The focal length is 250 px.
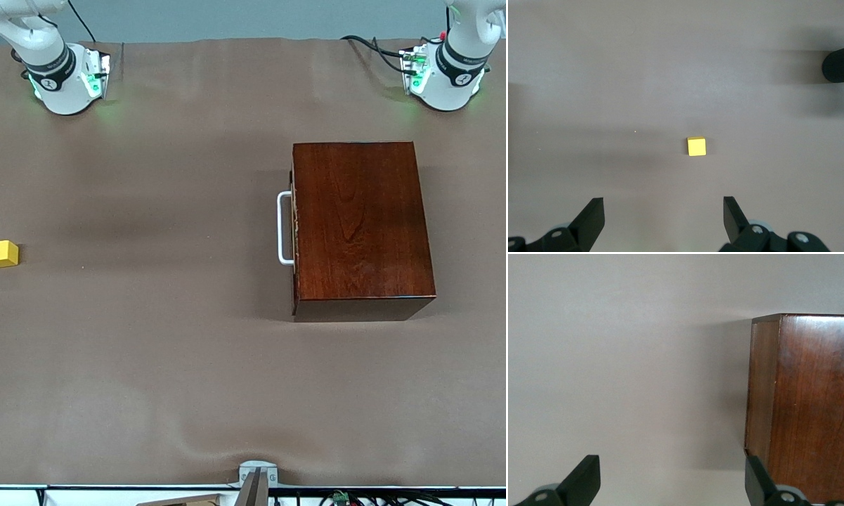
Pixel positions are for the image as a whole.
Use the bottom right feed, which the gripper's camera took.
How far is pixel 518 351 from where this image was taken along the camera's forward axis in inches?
26.02

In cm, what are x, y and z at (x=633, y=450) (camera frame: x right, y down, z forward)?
(-11.7, 19.4, 68.9)

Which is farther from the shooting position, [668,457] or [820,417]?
[668,457]

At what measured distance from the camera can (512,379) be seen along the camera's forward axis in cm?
67.8

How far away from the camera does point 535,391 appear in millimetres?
679

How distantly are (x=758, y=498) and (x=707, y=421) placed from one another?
53.5cm

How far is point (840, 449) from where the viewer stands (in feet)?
1.388

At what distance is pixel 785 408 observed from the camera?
41.8cm

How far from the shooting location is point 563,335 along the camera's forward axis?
64.3 centimetres

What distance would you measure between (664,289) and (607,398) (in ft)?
1.033

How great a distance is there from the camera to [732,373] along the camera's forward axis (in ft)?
2.049

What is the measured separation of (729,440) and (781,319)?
375mm

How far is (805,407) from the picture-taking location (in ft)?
1.359

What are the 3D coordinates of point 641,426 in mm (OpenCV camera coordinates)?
(-90, 124, 673)

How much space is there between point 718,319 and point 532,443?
0.610 metres

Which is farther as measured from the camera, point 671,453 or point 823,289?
point 671,453

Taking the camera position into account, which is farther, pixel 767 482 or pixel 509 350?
pixel 509 350
